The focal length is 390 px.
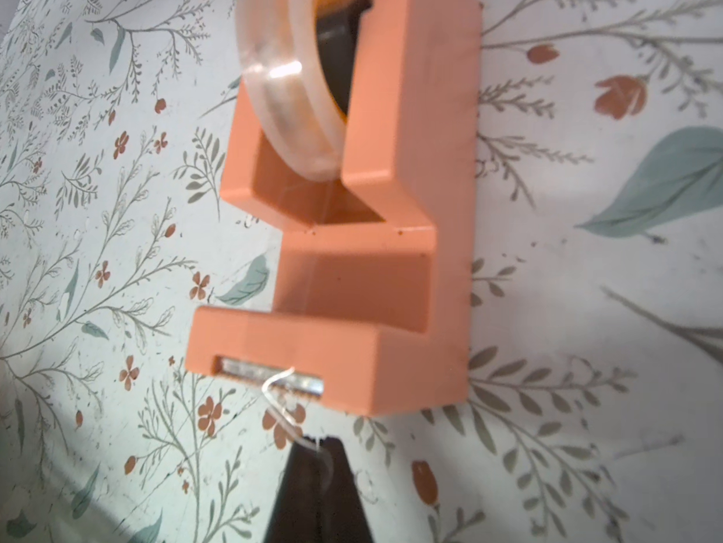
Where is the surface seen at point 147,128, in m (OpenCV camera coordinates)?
(-0.129, -0.080, 0.216)

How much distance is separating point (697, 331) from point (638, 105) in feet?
0.170

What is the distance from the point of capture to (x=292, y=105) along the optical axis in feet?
0.235

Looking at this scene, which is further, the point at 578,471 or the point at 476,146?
the point at 476,146

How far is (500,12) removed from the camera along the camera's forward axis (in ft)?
0.410

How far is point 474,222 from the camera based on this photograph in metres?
0.116

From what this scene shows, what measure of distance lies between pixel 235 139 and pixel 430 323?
0.058 meters

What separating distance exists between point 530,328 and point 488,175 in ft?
0.136

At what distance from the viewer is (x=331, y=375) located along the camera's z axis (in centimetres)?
6.2

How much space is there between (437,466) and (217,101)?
17.8 centimetres

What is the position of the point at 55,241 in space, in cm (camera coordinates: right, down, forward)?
(-20.7, -1.9, 24.1)

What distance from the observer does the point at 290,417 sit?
13.0 cm

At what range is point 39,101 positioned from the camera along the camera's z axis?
1.048ft

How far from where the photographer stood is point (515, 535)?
3.87 inches

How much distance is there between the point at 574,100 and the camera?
110 millimetres

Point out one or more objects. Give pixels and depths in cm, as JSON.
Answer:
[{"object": "dispenser", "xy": [404, 199], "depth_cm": 7.3}]

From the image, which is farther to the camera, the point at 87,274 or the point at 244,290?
the point at 87,274

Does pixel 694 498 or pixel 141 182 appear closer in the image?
pixel 694 498
